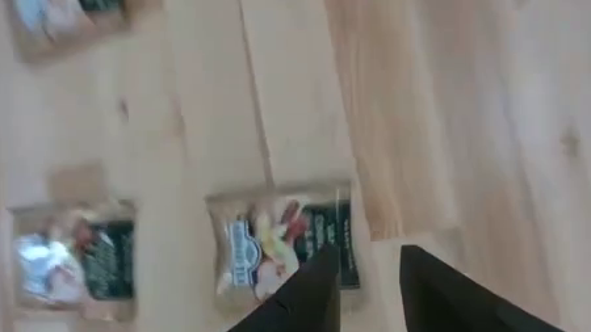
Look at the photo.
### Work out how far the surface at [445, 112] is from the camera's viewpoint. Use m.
0.205 m

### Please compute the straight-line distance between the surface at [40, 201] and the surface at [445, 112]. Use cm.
23.0 cm

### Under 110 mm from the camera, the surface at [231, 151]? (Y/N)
N

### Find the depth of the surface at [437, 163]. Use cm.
20.4 cm

